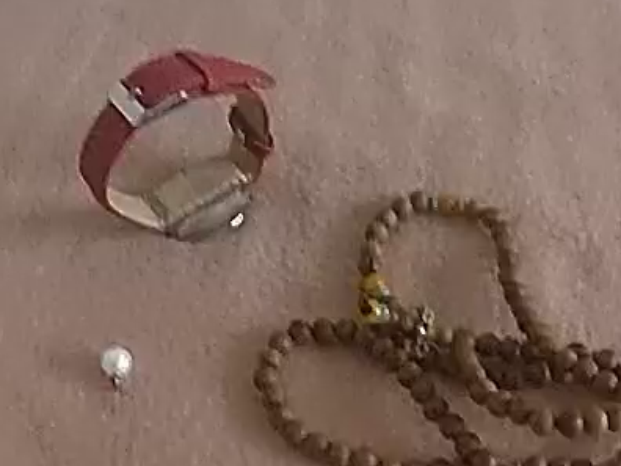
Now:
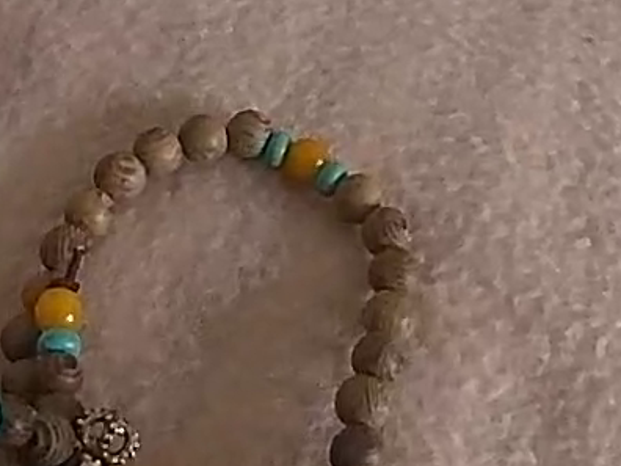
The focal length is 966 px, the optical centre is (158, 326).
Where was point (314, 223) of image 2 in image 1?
[460, 226]
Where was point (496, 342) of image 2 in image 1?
[551, 248]
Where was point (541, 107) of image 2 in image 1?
[534, 152]
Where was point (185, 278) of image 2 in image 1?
[419, 262]
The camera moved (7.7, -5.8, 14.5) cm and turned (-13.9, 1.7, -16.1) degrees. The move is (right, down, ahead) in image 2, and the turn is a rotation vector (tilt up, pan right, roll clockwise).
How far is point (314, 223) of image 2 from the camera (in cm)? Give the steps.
Same point in image 1: (460, 226)
Lens distortion: too large to triangulate
Estimated depth ≈ 13.0 cm
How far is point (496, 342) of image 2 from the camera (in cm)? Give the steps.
Same point in image 1: (551, 248)
Lens distortion: too large to triangulate
Estimated depth ≈ 12.2 cm
